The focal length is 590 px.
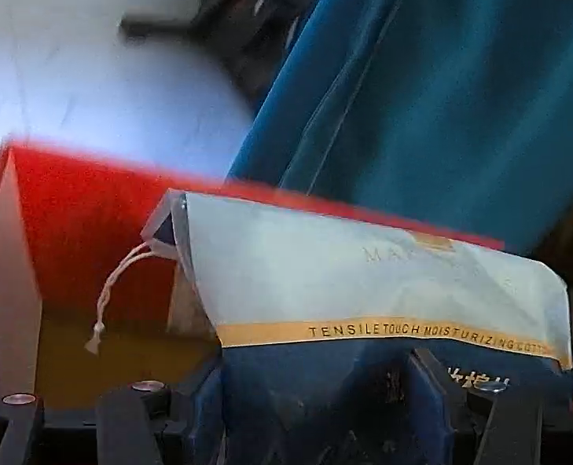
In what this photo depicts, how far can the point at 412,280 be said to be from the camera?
158 mm

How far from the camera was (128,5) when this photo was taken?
6.009 feet

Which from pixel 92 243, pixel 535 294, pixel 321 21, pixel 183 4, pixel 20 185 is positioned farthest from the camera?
pixel 183 4

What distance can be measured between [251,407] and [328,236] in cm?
5.1

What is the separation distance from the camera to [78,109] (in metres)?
1.386

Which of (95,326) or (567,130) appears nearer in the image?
(95,326)

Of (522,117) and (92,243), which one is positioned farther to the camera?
(522,117)

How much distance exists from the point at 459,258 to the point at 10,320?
7.70 inches

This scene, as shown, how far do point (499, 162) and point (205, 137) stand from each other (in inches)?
44.66

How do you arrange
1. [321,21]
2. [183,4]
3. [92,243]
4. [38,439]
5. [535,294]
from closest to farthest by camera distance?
[38,439] < [535,294] < [92,243] < [321,21] < [183,4]

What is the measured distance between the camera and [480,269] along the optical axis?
172mm

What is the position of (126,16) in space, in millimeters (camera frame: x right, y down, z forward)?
(-532, -706, 1800)

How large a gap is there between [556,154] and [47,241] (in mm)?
385

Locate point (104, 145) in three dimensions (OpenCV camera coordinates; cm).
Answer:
(-42.7, -20.1, 132.5)

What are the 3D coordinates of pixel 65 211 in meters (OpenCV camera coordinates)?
(-0.113, -0.010, 0.286)

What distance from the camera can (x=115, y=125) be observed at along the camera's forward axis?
139.5cm

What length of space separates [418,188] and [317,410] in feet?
1.227

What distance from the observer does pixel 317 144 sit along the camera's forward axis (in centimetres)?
44.0

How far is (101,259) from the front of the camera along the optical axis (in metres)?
0.310

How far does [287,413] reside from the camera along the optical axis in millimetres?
132

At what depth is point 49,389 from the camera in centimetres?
29.4

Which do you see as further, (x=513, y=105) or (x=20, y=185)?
(x=513, y=105)

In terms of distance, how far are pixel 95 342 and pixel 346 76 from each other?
0.784ft
